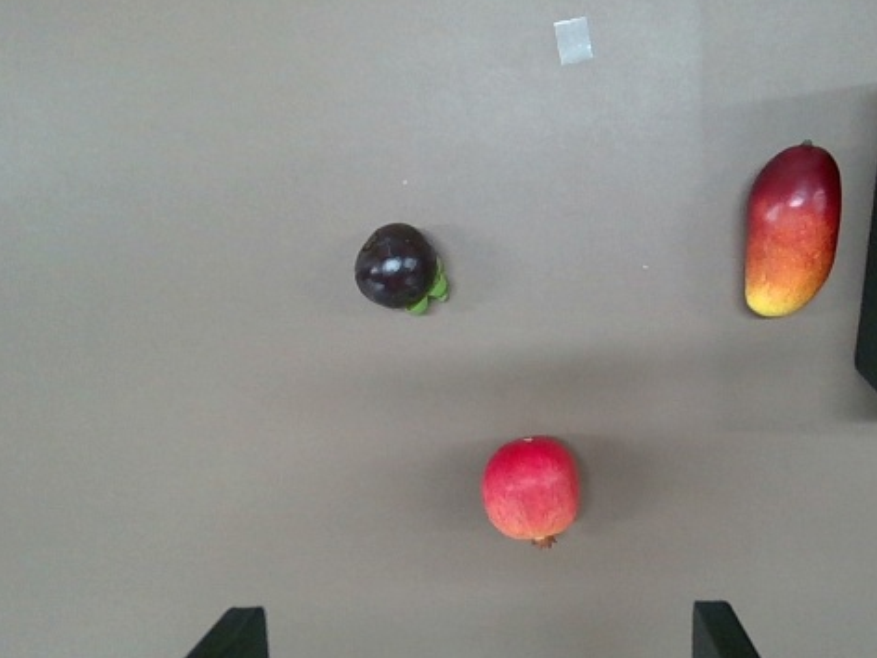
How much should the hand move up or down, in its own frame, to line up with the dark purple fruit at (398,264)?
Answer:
Up: 9.0 centimetres
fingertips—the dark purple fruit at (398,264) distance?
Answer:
Approx. 37.6 centimetres
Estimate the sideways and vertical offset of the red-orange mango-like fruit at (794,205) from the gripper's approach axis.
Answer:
Right: 18.7 centimetres / up: 13.0 centimetres
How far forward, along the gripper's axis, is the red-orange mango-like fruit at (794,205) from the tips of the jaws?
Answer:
Approx. 33.1 centimetres
